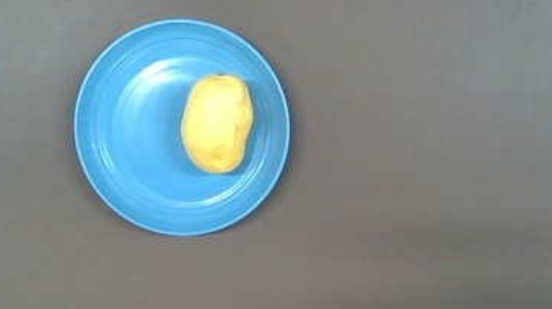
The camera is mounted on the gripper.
1. Give your best guess for how wide the potato @ (217, 123) is. Give it in cm.
roughly 6.0 centimetres
2. what's the real distance the blue plate @ (132, 97) to the potato @ (217, 123)
Give it in cm.
roughly 9.5 centimetres
3. From this vantage point, how far off is the potato @ (217, 123), in cm?
Roughly 51.2 centimetres.
4. How much is the width of the blue plate @ (132, 97), in cm?
Looks like 19.8 centimetres.
